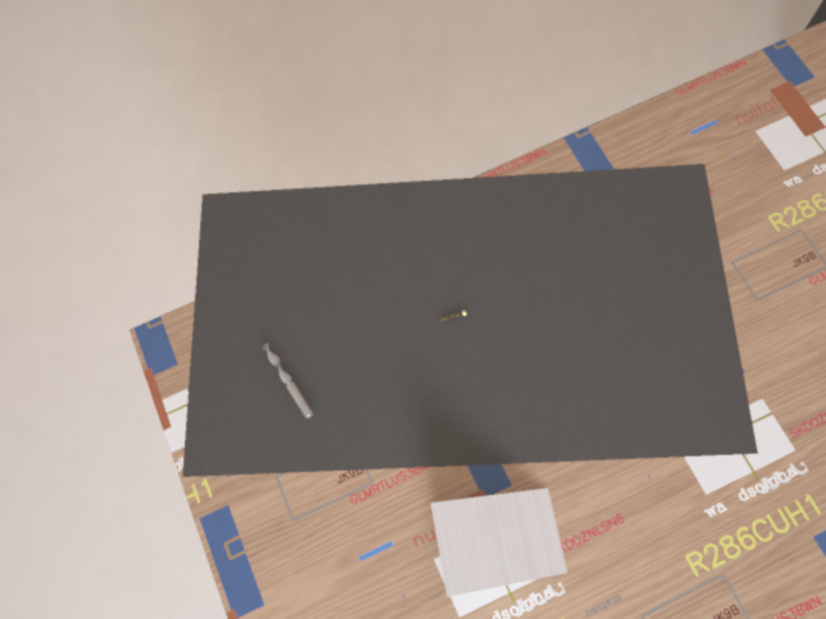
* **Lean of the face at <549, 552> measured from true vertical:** 58°
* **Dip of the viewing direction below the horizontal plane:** 70°
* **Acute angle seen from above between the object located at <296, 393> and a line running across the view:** 56°
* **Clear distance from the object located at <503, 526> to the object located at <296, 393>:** 6.6 in
